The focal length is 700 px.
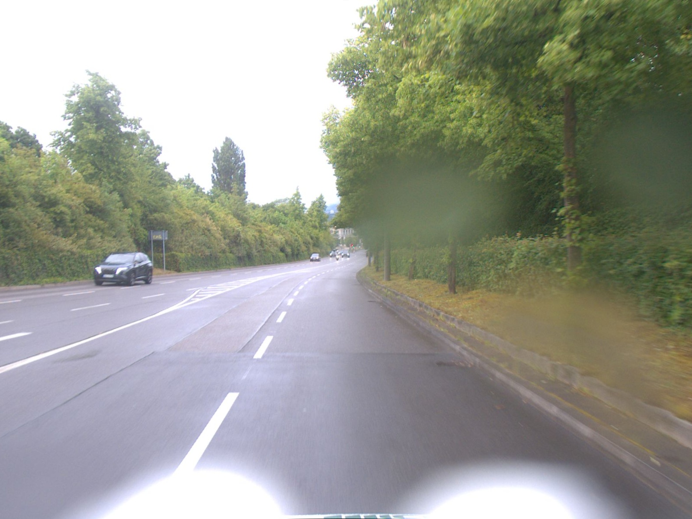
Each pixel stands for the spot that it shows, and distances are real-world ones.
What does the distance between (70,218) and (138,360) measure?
29.4 metres

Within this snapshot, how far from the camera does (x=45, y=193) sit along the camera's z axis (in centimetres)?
3621

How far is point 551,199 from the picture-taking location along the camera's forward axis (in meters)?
23.5

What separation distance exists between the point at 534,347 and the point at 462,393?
1851mm

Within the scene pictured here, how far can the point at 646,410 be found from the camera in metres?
6.06

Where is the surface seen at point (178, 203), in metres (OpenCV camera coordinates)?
(-15.21, -4.87, 63.45)

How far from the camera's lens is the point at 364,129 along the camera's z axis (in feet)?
64.0

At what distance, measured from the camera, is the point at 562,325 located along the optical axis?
35.4 ft

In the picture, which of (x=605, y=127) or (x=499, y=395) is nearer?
(x=499, y=395)

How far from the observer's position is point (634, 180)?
62.7ft

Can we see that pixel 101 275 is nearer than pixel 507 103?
No

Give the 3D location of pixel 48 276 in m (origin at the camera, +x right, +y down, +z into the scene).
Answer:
(-14.18, 0.77, 33.23)

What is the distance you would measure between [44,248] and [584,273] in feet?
96.1

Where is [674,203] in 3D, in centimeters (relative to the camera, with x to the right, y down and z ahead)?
(767, -124, 1636)

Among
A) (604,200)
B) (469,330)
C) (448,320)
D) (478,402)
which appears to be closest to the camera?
(478,402)

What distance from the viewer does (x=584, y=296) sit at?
1057 cm

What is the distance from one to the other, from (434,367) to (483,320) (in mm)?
3180

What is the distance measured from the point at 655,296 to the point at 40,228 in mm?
31859

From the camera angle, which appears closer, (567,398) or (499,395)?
(567,398)

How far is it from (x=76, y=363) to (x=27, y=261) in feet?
77.1

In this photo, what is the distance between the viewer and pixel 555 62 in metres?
7.25

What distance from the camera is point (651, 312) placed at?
31.0 feet

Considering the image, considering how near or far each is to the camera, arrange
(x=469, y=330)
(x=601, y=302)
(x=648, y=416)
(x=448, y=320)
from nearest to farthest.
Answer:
(x=648, y=416)
(x=601, y=302)
(x=469, y=330)
(x=448, y=320)
